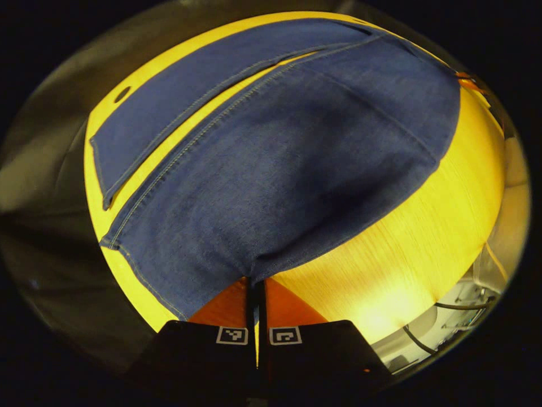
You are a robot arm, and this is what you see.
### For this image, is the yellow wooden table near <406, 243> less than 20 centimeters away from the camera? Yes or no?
yes

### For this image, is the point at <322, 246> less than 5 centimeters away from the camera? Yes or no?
no

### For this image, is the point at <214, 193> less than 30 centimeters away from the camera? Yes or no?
yes

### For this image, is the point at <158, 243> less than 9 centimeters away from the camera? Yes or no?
no

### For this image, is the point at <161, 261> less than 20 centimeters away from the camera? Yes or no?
yes

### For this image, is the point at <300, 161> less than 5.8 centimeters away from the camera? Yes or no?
no

